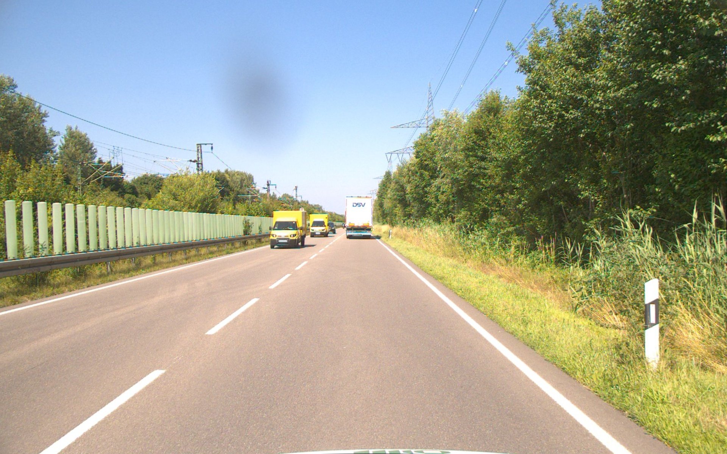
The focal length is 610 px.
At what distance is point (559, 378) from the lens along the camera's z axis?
6132 mm

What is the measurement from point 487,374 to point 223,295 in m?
8.01

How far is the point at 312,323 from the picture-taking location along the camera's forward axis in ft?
30.8

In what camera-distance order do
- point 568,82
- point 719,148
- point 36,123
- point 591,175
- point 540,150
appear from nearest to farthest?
point 719,148, point 568,82, point 591,175, point 540,150, point 36,123

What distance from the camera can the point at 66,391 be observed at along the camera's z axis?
557 cm

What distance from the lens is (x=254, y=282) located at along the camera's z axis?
52.4 feet

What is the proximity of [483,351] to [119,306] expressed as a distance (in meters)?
7.12

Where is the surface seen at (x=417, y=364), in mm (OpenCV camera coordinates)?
(528, 1482, 6736)

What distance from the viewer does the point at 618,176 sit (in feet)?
52.8

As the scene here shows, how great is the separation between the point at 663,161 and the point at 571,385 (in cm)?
867

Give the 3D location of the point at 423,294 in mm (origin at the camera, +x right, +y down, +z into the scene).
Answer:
(1180, 1475, 13294)

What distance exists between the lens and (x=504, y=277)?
56.6ft

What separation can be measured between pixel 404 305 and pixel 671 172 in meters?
5.99

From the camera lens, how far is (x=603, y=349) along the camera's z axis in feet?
23.1

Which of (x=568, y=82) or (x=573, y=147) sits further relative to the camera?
(x=573, y=147)

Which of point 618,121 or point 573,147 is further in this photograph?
point 573,147

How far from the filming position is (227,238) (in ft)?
107

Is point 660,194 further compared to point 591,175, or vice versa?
point 591,175

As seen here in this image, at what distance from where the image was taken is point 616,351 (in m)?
5.66

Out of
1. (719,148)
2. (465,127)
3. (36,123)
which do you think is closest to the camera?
(719,148)

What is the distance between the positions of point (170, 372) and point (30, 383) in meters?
1.30

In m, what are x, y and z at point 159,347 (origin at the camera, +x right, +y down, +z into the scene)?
(-2.60, 1.47, 7.57)

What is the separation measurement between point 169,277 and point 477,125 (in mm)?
18314
